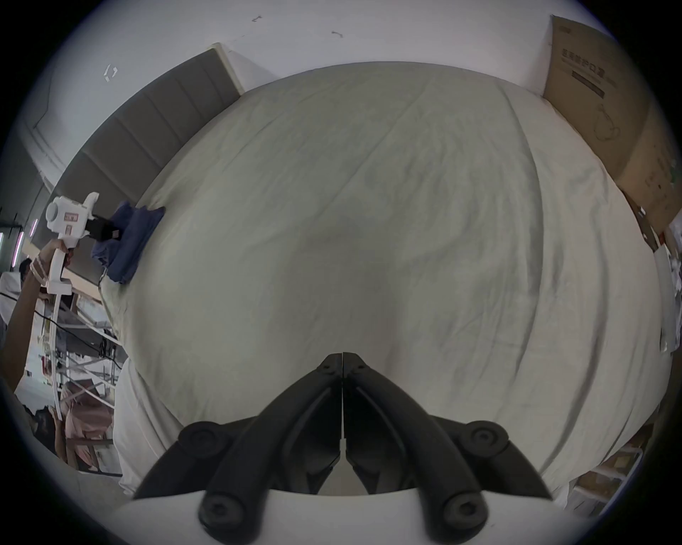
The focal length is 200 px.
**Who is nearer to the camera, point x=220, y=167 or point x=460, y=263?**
From the camera's viewpoint, the closer of point x=220, y=167 and point x=460, y=263 is point x=460, y=263.

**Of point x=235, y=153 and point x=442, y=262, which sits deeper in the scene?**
Of point x=235, y=153 and point x=442, y=262, the one farther from the camera is point x=235, y=153.

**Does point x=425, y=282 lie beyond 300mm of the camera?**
No

